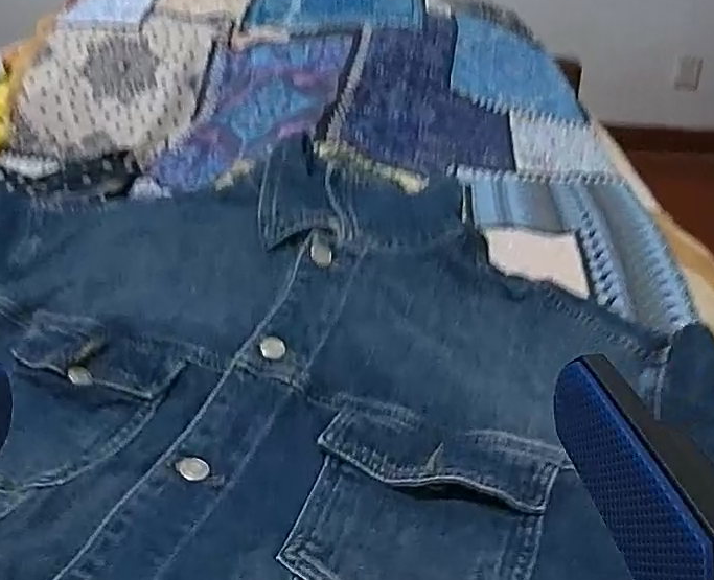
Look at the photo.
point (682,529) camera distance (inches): 3
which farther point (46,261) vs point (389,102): point (389,102)
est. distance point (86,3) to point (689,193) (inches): 61
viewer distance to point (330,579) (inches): 10
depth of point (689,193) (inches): 63
